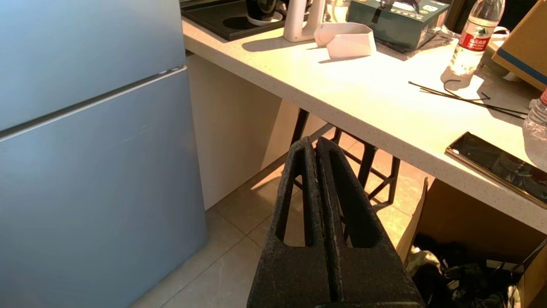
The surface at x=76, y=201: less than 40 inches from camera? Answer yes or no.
Yes.
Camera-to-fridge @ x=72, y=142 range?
27.4 inches.
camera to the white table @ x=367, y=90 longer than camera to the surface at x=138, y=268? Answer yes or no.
No.
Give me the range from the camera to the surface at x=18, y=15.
20.9 inches.
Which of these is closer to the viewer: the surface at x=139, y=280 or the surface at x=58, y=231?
The surface at x=58, y=231.
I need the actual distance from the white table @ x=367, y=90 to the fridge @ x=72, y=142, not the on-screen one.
24.3 inches.
